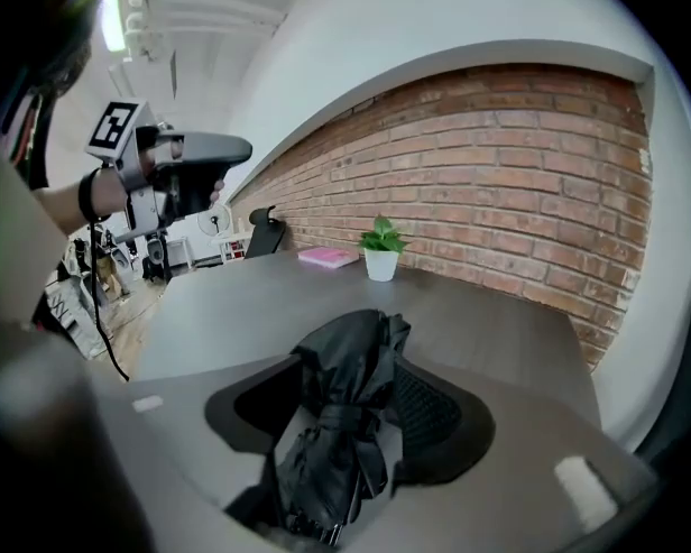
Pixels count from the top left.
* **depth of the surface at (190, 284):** 50.5 cm
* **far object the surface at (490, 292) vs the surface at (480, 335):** the surface at (490, 292)
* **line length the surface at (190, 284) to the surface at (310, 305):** 52.5 cm
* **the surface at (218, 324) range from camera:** 30.0 cm
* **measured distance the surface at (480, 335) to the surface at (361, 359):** 25.5 cm
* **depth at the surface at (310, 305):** 37.8 cm
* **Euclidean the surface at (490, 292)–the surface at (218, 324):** 69.1 cm
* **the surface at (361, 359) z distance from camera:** 14.7 cm
